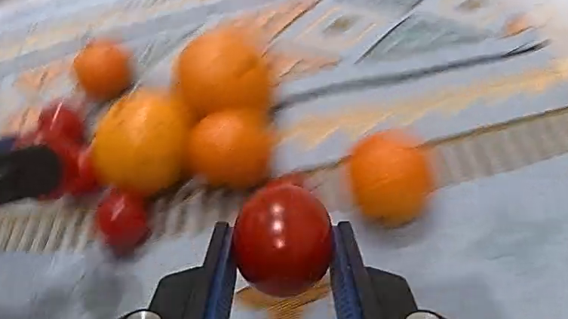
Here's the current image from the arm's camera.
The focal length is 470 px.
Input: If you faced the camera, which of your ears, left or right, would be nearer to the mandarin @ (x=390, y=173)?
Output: left
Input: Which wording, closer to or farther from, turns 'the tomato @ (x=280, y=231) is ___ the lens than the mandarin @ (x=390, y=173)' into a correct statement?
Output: closer to
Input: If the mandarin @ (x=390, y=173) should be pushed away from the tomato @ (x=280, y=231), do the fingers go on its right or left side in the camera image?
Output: left
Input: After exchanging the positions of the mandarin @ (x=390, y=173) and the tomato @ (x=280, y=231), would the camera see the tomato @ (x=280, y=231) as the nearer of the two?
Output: no
